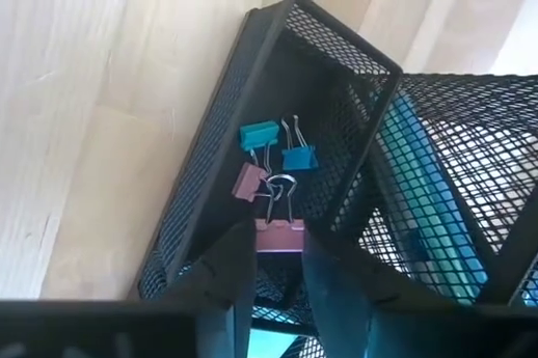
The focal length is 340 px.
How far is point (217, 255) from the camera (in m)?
0.08
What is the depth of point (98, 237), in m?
0.14
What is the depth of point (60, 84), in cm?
11.7
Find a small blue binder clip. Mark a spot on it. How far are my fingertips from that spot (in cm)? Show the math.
Where the fingertips would meet: pixel (279, 245), depth ≈ 10.9 cm
Small blue binder clip: pixel (299, 156), depth ≈ 15.0 cm
Forward = object depth - fingertip depth = 15.0 - 10.9 = 4.1 cm
Right of the fingertips ≈ 1.3 cm
Down from the fingertips ≈ -3.2 cm
Distance = √(forward² + right² + down²) = √(4.1² + 1.3² + (-3.2)²) = 5.4 cm
